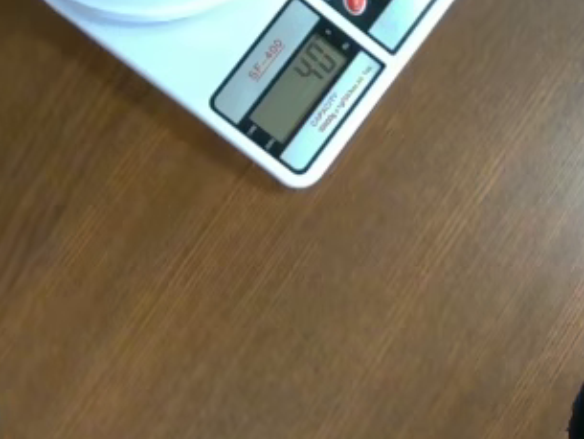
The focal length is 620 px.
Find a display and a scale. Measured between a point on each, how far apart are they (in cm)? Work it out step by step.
Display: pixel (305, 77), depth ≈ 29.3 cm
Scale: pixel (272, 29), depth ≈ 29.2 cm
Gap across the image ≈ 2.7 cm
Depth gap = 29.3 - 29.2 = 0.1 cm
Straight-line distance = √(gap across the image² + depth gap²) = √(2.7² + 0.1²) = 2.7 cm
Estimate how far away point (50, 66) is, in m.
0.311
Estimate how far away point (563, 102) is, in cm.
31.3
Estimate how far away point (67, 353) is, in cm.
29.4
